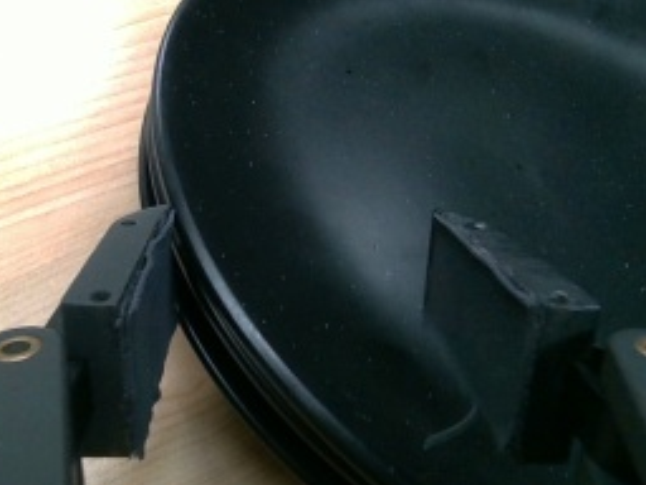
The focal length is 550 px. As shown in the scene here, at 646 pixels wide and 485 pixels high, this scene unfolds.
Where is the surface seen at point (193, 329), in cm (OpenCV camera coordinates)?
(-2.3, 1.6, 9.7)

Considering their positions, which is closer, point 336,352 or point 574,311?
point 574,311

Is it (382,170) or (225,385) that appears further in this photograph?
(382,170)

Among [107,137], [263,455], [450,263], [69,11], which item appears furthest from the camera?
[69,11]

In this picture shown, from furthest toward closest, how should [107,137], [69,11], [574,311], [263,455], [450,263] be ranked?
1. [69,11]
2. [107,137]
3. [263,455]
4. [450,263]
5. [574,311]

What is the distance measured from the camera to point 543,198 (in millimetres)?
181

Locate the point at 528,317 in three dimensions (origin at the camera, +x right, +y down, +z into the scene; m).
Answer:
(0.026, 0.009, 0.073)

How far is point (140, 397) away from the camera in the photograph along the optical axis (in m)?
0.073

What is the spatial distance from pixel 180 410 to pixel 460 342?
70 mm

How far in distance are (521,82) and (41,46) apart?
0.557 feet

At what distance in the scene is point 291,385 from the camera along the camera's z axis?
85mm

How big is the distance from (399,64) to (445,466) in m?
0.133

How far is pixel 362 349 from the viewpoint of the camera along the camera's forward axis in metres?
0.113

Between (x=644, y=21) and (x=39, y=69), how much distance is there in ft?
0.696

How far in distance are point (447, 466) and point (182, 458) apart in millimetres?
58

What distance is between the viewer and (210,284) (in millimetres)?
91

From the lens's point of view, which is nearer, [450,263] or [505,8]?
[450,263]

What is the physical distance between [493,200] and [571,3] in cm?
9.2

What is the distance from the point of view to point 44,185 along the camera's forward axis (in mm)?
148

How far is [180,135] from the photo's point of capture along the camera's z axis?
0.113 metres

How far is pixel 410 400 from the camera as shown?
4.19 inches

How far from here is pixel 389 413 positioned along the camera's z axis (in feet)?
0.335

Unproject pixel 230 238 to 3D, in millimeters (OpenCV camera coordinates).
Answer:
(-19, -1, 111)
